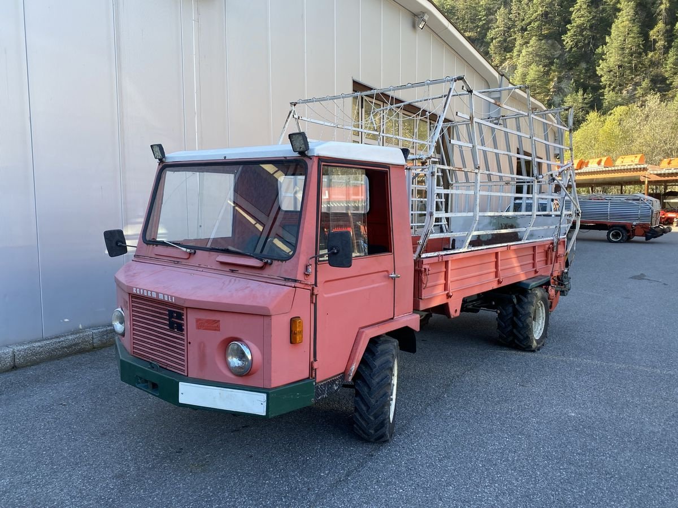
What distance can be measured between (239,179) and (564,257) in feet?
17.3

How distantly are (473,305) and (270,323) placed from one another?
3.61 metres

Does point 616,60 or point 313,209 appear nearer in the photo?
point 313,209

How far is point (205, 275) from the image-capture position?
3.20 meters

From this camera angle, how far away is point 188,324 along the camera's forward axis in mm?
2998

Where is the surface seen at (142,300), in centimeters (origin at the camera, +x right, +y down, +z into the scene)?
(-130, 30, 325)

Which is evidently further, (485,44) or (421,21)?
(485,44)

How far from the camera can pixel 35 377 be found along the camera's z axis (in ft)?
16.4

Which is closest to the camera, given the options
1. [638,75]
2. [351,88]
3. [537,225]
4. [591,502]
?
[591,502]

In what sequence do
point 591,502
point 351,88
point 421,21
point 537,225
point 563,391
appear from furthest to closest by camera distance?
point 421,21, point 351,88, point 537,225, point 563,391, point 591,502

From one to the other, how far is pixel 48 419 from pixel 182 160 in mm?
2427

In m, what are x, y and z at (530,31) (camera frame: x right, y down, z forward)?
(22.46, -26.11, 57.91)

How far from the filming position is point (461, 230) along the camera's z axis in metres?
7.25

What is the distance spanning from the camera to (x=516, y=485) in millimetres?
3180

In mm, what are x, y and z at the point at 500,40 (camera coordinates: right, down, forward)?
(19391, -25550, 59062)

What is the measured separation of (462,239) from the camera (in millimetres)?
5988

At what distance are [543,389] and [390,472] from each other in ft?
7.48

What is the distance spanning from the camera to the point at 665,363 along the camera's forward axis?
5.66m

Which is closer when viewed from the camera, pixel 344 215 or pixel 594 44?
pixel 344 215

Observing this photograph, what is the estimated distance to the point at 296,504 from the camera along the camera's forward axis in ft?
9.61

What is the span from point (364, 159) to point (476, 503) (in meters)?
2.30

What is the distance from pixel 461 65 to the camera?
15203 millimetres

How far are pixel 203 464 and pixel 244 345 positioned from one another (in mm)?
1110
